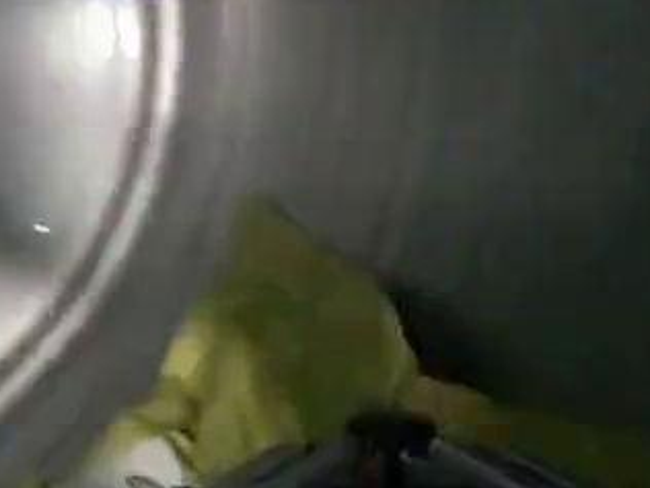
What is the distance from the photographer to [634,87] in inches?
9.12

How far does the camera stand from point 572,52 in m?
0.241

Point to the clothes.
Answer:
(284,346)

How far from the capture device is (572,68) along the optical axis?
24.1 centimetres

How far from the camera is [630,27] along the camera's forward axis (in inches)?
9.11

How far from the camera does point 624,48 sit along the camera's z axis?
0.764 feet

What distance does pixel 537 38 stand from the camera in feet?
0.811

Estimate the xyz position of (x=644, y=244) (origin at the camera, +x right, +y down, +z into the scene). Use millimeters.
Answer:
(108, 0, 225)

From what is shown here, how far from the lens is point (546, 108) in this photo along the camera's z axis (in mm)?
246

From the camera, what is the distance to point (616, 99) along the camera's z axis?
234 mm
